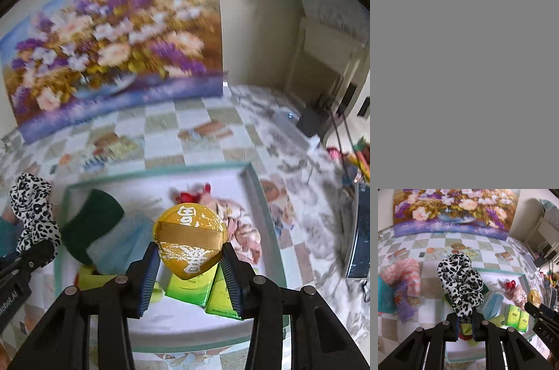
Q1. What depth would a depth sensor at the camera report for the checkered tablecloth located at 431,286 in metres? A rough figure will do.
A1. ~0.21 m

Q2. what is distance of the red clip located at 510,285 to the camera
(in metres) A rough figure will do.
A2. ~0.23 m

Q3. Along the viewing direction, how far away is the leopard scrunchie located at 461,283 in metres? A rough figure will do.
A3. ~0.11 m

